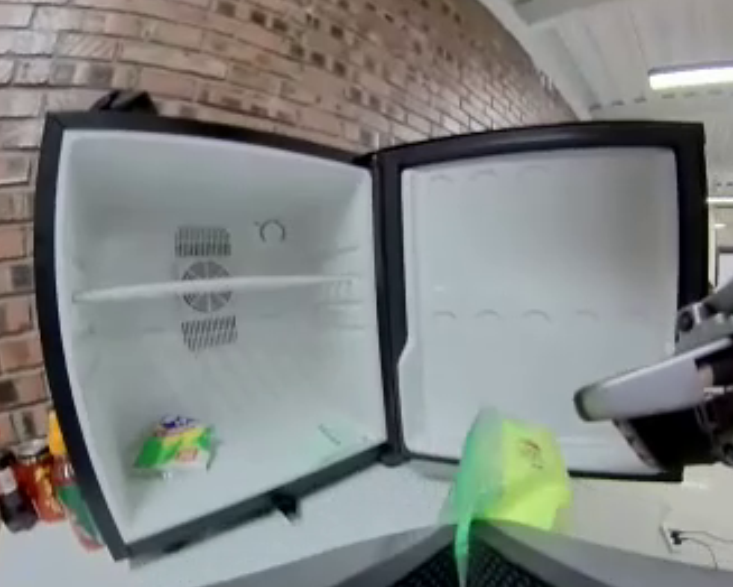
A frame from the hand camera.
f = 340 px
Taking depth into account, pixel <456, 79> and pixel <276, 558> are 61.6 inches apart.
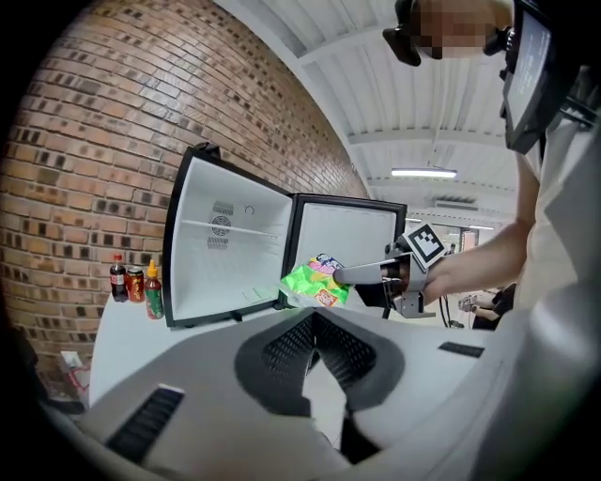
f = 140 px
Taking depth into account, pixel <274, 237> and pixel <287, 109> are 41.5 inches apart.
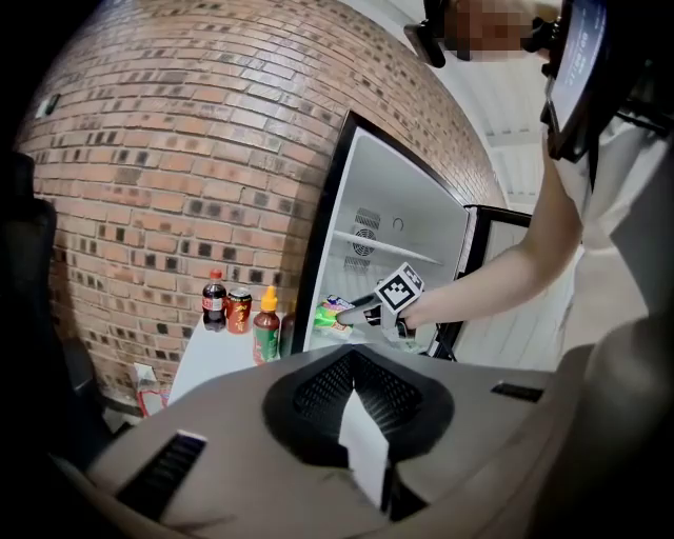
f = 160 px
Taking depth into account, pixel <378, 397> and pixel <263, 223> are 23.6 inches apart.
